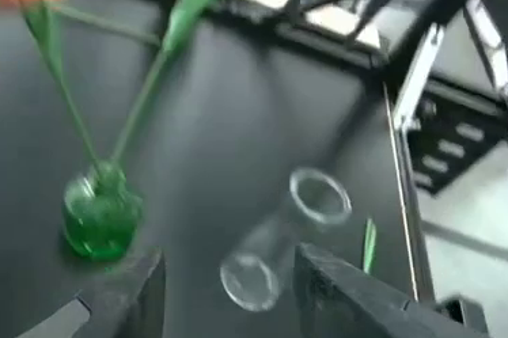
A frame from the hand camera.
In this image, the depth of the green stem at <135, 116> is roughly 51.0 cm.
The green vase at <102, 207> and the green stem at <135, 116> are 17.5 cm apart.
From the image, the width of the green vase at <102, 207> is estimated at 6.6 cm.
